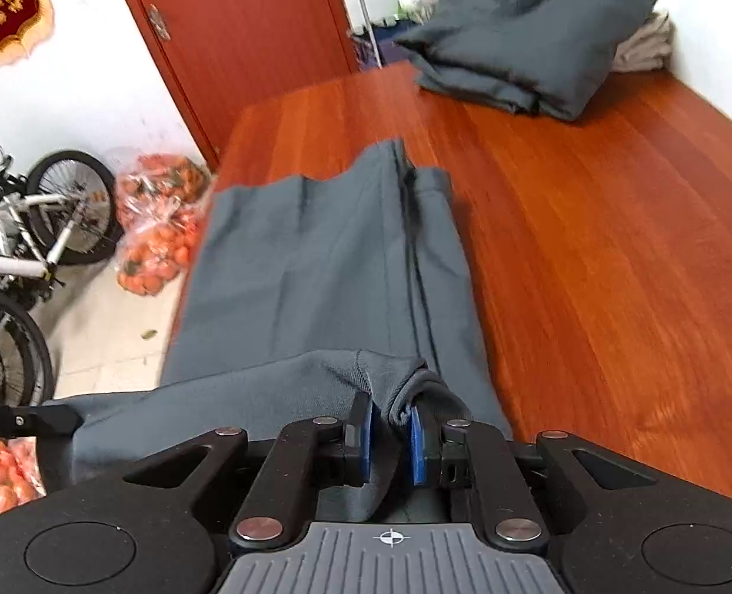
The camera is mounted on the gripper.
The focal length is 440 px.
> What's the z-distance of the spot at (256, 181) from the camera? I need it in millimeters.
About 527mm
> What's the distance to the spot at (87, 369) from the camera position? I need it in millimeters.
About 1585mm
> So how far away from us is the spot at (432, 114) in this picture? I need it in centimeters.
About 52.3cm
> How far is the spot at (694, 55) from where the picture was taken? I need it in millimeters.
About 411mm
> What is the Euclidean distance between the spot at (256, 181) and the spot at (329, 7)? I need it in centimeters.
About 166.9cm
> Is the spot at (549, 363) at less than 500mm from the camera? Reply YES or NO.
YES
